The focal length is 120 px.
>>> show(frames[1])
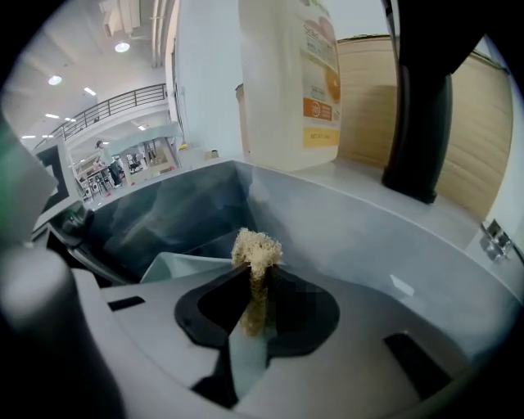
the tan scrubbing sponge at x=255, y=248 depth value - 0.115 m.
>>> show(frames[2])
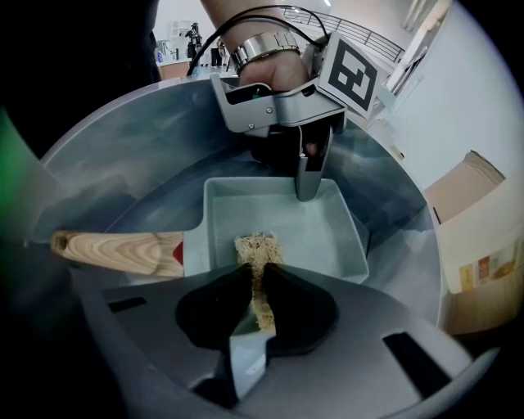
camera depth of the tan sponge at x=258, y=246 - 0.123 m.
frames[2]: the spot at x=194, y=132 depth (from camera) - 0.140 m.
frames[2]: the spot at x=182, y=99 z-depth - 0.096 m.
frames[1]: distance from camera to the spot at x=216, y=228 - 0.215 m.
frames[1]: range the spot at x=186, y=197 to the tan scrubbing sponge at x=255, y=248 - 0.124 m.
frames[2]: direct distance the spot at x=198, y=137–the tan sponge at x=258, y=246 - 0.166 m.
